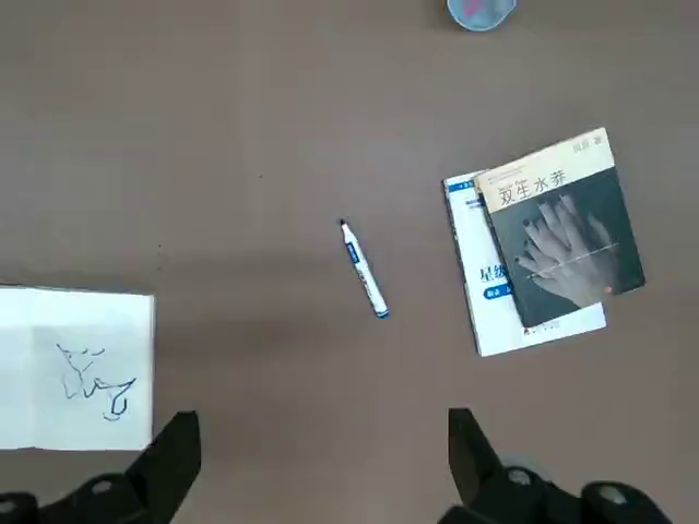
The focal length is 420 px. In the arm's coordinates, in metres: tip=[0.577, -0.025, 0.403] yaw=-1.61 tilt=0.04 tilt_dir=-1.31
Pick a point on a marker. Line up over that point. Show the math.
Marker: pixel (357, 257)
Going straight down, the gripper lands at: (333, 274)
Offset right in the picture ≈ 0.030 m
Offset up in the picture ≈ 0.023 m
Picture right, in the arm's axes = (cos(yaw), sin(yaw)) = (cos(-1.61), sin(-1.61)) = (-0.039, -0.999)
Picture up, in the arm's axes = (-sin(yaw), cos(yaw)) = (0.999, -0.039)
Move = offset right * picture right + offset up * picture up = 0.030 * (-0.039, -0.999) + 0.023 * (0.999, -0.039) = (0.022, -0.031) m
Goal = tip + move = (0.577, -0.025) + (0.022, -0.031) = (0.599, -0.056) m
Length of the move = sqrt(0.022^2 + (-0.031)^2) = 0.038 m
Lined up already (within 0.02 m)? 0.038 >= 0.02, so no
